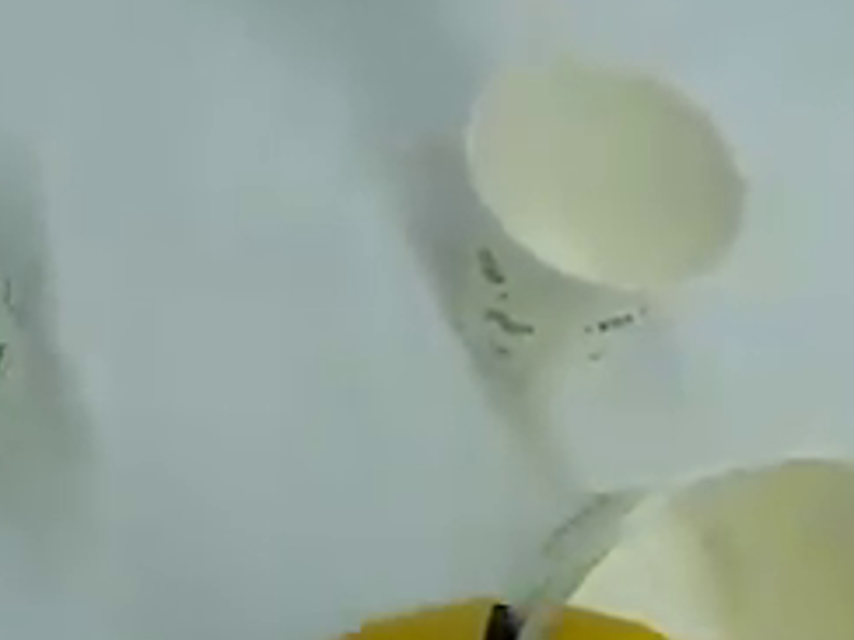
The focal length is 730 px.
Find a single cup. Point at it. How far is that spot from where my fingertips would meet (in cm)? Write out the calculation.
Where the fingertips would meet: at (568, 527), depth ≈ 12.8 cm
Single cup: at (589, 201), depth ≈ 17.5 cm
Ahead = object depth − fingertip depth = 17.5 − 12.8 = 4.7 cm
Right of the fingertips ≈ 0.9 cm
Down from the fingertips ≈ -6.2 cm
Total distance = √(ahead² + right² + down²) = √(4.7² + 0.9² + (-6.2)²) = 7.8 cm
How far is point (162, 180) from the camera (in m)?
0.245
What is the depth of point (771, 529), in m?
0.133
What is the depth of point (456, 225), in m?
0.261
